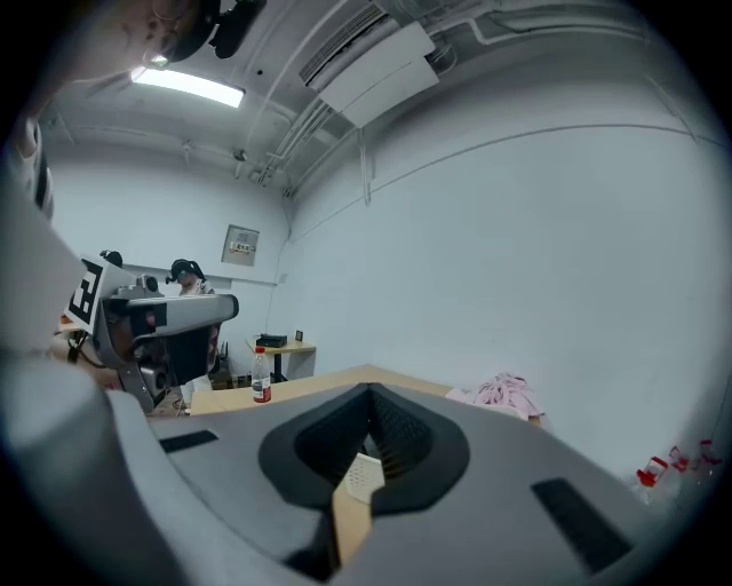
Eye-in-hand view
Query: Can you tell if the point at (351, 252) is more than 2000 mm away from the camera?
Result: Nope
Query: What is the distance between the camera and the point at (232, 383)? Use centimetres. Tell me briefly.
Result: The distance between the lens and the point at (232, 383) is 186.3 cm.
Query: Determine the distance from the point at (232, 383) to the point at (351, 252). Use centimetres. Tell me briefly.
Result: The distance separating the point at (232, 383) and the point at (351, 252) is roughly 238.6 cm.
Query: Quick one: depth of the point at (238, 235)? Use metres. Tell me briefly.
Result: The point at (238, 235) has a depth from the camera of 2.013 m.
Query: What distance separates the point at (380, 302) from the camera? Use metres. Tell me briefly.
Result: The point at (380, 302) appears at a camera distance of 1.198 m.
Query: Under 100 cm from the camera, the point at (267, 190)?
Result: Nope
